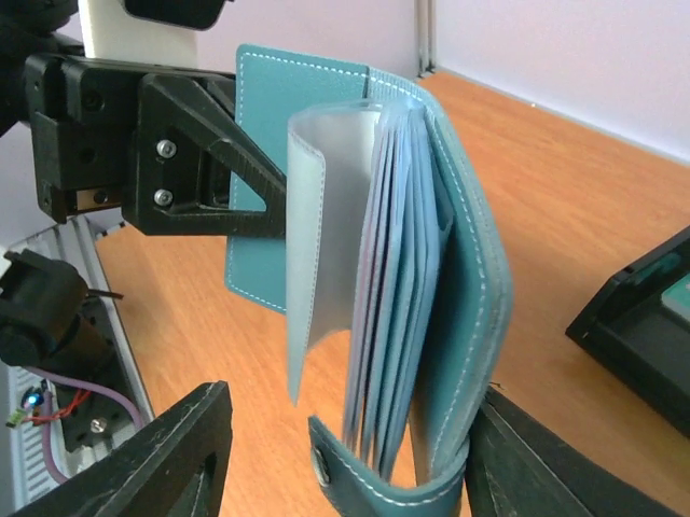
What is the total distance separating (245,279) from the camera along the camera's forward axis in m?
0.184

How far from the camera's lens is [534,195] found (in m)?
0.557

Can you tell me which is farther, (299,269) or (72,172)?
(72,172)

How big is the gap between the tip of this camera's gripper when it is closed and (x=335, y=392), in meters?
0.335

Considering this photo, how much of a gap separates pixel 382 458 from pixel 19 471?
484 millimetres

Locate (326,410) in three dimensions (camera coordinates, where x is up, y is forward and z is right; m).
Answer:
(-0.148, 0.403, -0.015)

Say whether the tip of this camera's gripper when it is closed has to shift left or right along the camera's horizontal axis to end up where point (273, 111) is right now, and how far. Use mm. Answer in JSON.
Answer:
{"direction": "left", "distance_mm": 26}

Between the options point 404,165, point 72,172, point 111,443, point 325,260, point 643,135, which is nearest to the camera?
point 404,165

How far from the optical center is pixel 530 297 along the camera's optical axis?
45.2cm

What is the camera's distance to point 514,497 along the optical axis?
0.069 m

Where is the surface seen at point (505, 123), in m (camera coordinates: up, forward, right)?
(0.214, 0.681, 0.264)

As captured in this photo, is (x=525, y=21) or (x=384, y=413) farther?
(x=525, y=21)

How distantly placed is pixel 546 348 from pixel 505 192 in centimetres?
23.9

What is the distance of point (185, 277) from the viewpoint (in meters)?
0.558

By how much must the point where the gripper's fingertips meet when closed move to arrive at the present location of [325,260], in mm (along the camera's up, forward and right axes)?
(33, 11, -5)

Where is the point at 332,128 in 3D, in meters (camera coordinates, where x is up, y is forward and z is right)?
(0.032, 0.107, -0.002)

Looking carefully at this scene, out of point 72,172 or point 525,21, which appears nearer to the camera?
point 72,172

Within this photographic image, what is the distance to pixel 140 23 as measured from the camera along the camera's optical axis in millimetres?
166

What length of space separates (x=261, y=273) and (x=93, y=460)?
354 mm

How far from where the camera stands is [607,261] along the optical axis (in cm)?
46.8

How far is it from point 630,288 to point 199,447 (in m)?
0.409

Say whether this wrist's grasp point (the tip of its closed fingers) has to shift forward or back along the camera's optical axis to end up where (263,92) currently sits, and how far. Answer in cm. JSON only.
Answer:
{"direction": "forward", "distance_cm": 5.9}

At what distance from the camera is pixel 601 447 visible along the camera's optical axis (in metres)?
0.345

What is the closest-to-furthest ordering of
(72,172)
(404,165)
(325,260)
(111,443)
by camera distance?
(404,165)
(325,260)
(72,172)
(111,443)

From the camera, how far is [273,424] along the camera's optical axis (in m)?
0.403

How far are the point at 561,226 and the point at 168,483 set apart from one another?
1.772 ft
